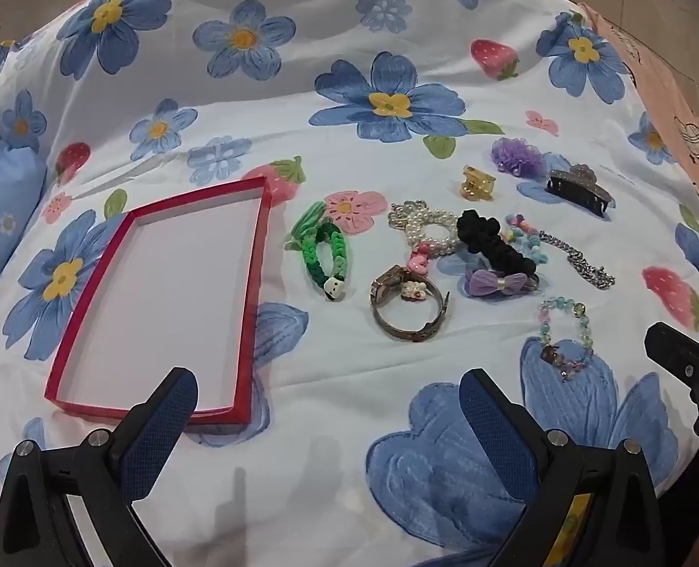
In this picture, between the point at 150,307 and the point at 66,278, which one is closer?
the point at 150,307

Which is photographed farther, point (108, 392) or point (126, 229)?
point (126, 229)

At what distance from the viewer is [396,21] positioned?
44.3 centimetres

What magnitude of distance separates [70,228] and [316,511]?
55.1 centimetres

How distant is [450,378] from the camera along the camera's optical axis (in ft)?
0.615

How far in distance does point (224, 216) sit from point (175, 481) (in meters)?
0.297

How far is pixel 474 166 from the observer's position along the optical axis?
1.243ft

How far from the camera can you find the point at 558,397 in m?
0.168

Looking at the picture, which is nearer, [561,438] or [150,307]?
[561,438]

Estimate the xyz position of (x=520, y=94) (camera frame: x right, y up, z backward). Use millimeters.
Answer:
(369, 395, -498)

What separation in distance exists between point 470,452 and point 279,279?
0.686ft

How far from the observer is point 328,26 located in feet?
1.416

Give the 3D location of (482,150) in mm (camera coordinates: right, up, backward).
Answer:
(200, 197, -405)

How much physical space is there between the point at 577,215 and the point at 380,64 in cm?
44.0

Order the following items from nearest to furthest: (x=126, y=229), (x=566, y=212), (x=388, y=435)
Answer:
(x=388, y=435), (x=566, y=212), (x=126, y=229)

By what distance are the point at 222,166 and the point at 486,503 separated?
0.511 metres

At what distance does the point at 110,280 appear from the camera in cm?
29.6

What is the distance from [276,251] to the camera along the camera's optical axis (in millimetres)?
302

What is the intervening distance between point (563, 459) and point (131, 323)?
0.336m

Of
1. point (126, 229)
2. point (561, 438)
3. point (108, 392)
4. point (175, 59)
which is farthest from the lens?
point (175, 59)

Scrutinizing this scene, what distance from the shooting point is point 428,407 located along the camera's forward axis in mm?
181

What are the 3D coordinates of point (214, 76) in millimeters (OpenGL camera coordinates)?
(-234, 372, -432)

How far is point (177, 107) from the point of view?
45.3 centimetres
